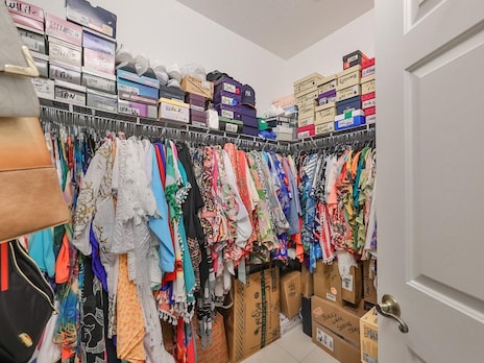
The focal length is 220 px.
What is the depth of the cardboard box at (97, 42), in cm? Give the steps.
Endpoints: (82, 38), (116, 47)
Physical size ≈ 19.4 cm
Size in the image = √((116 - 82)² + (47 - 38)²) = 35 px
Depth = focal length × physical size / size in the image = 220 × 19.4 / 35 = 121.9 cm
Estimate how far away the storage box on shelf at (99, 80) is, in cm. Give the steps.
Endpoints: (82, 79), (116, 85)
Physical size ≈ 18.6 cm
Size in the image = √((116 - 82)² + (85 - 79)²) = 35 px
Depth = focal length × physical size / size in the image = 220 × 18.6 / 35 = 116.9 cm
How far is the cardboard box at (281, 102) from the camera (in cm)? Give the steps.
Endpoints: (271, 105), (294, 97)
Physical size ≈ 25.0 cm
Size in the image = √((294 - 271)² + (105 - 97)²) = 24 px
Depth = focal length × physical size / size in the image = 220 × 25.0 / 24 = 229.2 cm
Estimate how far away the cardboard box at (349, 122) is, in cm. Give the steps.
Endpoints: (334, 122), (365, 122)
Physical size ≈ 23.3 cm
Size in the image = 365 - 334 = 31 px
Depth = focal length × physical size / size in the image = 220 × 23.3 / 31 = 165.4 cm
